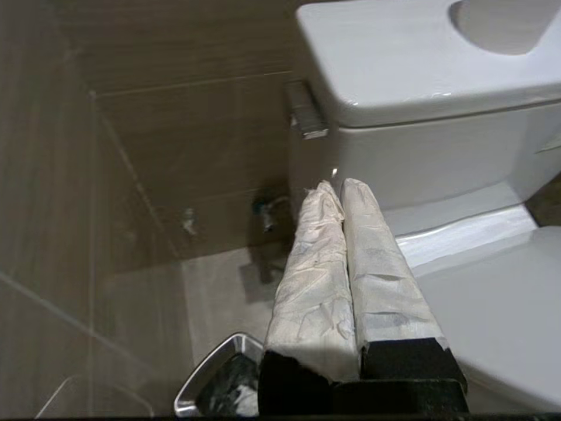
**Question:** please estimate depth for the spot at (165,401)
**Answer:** Around 619mm.

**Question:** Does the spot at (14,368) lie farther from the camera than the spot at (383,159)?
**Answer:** No.

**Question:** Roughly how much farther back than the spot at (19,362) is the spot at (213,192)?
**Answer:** Around 592mm.

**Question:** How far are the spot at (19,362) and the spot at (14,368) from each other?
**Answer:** Around 6mm.

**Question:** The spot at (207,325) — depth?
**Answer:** Around 992mm.

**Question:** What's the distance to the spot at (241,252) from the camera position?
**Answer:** Around 1096mm.

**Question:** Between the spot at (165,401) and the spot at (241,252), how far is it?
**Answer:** Around 520mm.

